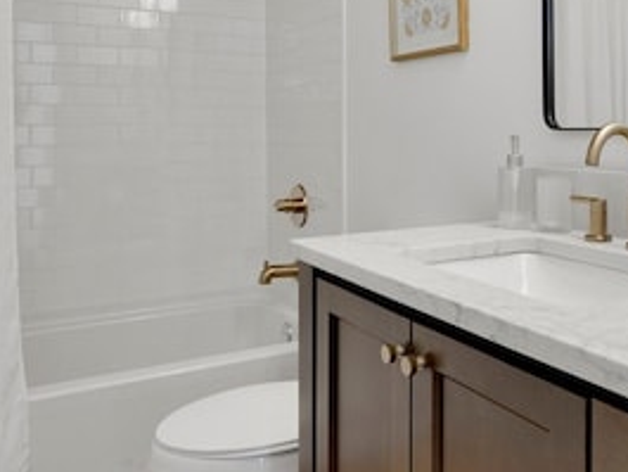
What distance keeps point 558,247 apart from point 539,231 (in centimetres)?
13

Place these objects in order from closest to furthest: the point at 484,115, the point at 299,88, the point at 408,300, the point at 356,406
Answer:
1. the point at 408,300
2. the point at 356,406
3. the point at 484,115
4. the point at 299,88

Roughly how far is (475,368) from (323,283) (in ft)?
1.54

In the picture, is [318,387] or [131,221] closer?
[318,387]

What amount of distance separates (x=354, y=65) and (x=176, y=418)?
1231 mm

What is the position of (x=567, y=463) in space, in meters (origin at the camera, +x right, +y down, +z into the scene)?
(0.27, 0.23, 0.70)

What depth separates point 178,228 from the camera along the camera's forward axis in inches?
120

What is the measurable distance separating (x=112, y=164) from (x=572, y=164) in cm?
202

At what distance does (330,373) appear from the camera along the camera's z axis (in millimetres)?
1238

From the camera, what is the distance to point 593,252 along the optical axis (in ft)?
3.95

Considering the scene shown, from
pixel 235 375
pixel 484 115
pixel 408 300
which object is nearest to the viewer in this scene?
pixel 408 300

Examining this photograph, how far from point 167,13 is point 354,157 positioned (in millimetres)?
1177

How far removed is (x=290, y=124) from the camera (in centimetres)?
287

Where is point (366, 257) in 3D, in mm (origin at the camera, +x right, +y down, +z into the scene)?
(93, 33, 1156)

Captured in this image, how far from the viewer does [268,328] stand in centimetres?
302

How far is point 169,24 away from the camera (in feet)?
9.57

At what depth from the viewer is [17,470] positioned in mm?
2094

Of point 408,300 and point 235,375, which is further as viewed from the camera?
point 235,375

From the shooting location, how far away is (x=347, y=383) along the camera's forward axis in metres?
1.18

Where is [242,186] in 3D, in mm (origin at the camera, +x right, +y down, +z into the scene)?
(-304, -237, 3132)

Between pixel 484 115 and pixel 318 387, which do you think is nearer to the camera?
pixel 318 387

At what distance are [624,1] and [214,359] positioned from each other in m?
1.66

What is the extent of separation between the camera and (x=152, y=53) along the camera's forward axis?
2.91m
